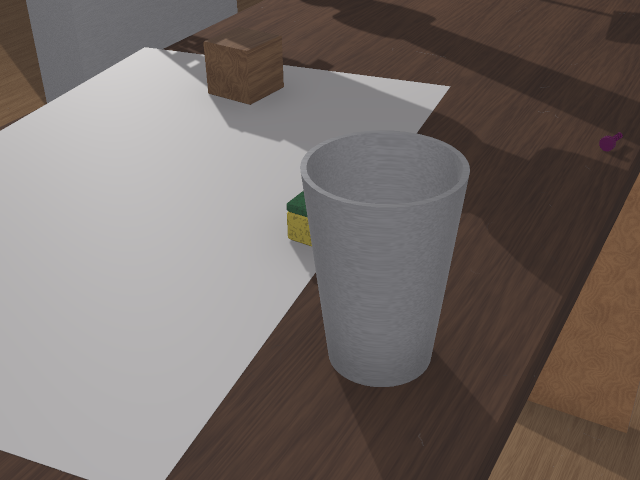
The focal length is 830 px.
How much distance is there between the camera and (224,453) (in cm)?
39.5

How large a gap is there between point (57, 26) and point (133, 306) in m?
2.376

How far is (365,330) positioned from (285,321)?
84mm

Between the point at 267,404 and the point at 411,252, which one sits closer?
the point at 411,252

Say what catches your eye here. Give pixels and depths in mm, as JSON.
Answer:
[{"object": "bolt", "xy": [609, 142], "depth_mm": 655}, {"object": "cup", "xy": [382, 247], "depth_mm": 375}]

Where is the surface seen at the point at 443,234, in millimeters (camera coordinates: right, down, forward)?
(57, -3, 383)

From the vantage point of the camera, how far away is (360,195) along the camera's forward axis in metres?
0.440

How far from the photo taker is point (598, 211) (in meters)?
0.581

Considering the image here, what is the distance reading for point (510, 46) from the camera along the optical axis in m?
0.876

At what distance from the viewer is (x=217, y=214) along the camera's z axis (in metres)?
0.586

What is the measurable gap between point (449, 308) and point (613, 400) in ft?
3.722

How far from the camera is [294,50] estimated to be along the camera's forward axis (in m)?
0.878

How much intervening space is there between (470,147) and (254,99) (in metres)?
0.207

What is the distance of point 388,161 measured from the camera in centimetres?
43.3

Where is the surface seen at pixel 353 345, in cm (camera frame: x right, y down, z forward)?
(1.7, 5.3, 41.9)

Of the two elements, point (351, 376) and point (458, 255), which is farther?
point (458, 255)

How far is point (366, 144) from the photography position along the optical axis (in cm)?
42.9

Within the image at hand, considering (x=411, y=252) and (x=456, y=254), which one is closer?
(x=411, y=252)
